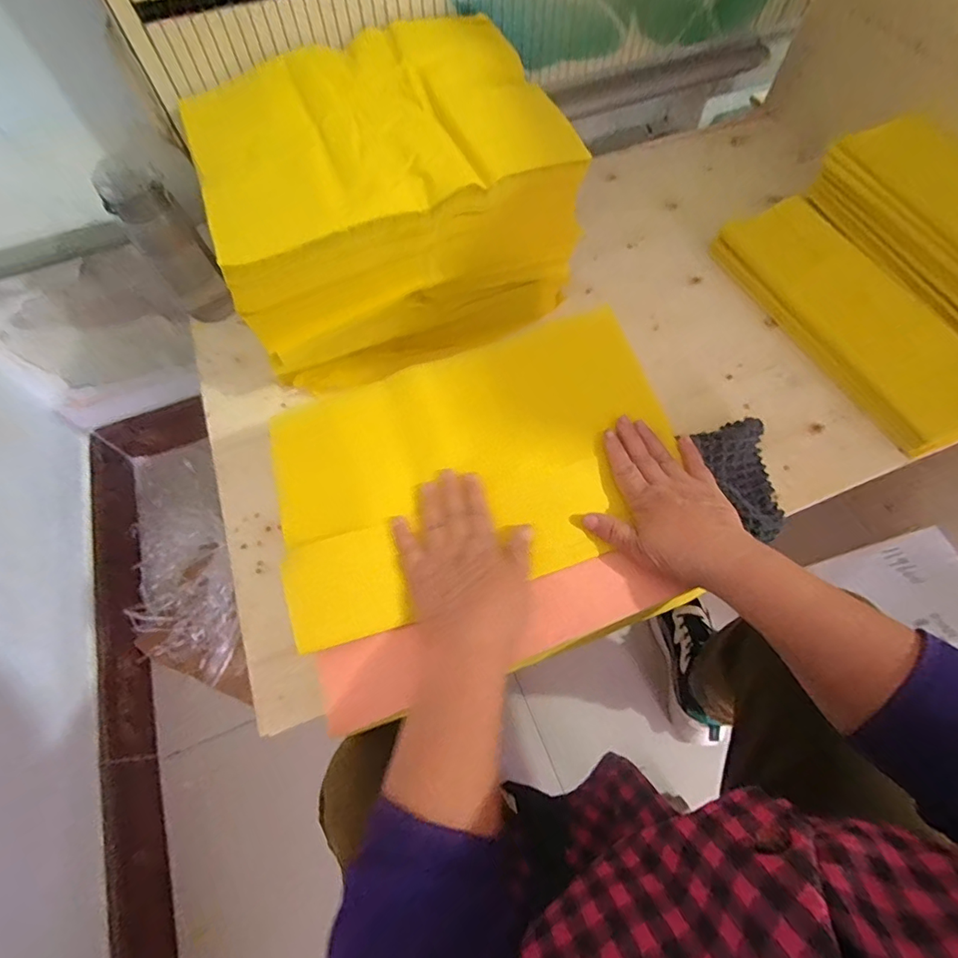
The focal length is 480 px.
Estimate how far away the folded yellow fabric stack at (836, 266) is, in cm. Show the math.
Edges: (912, 115), (912, 457)
Actual size ≈ 39.5 cm
Size in pixels = 457 − 115 = 342 px
Distance from the camera = focal length × actual size / size in pixels = 480 × 39.5 / 342 = 55.4 cm
